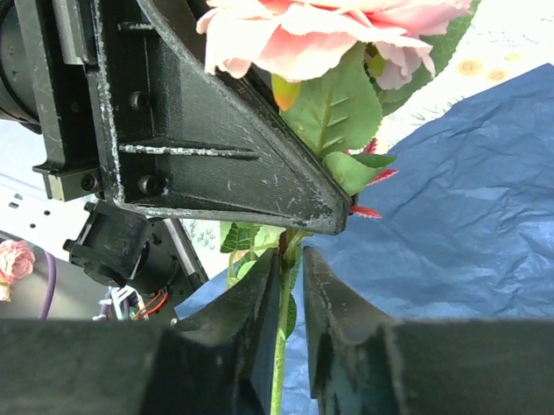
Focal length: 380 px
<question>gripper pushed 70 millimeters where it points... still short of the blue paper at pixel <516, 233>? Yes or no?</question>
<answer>Yes.</answer>
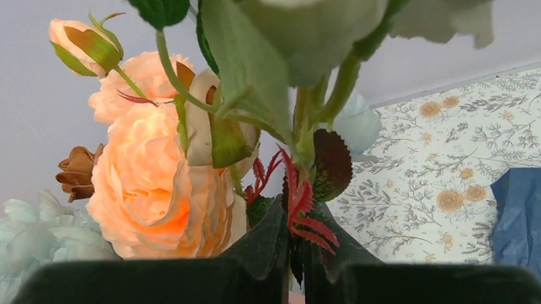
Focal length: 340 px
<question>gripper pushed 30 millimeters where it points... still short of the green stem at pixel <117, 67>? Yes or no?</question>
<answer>Yes.</answer>
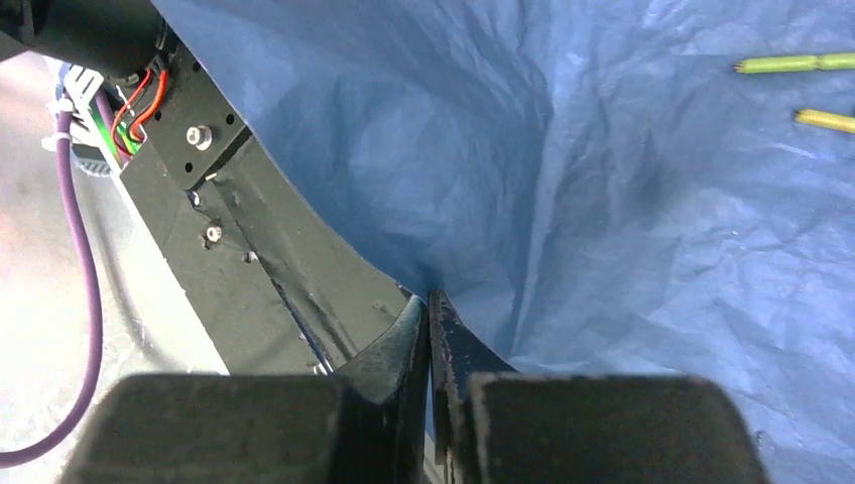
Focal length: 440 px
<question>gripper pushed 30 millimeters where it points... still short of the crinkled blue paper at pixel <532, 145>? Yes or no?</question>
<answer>Yes.</answer>
